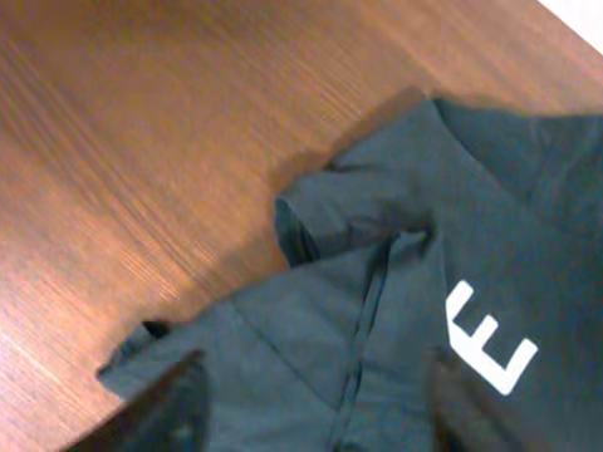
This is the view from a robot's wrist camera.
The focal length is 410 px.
Question: distance from fingertips to the fabric seen at (484, 294)?
Answer: About 265 mm.

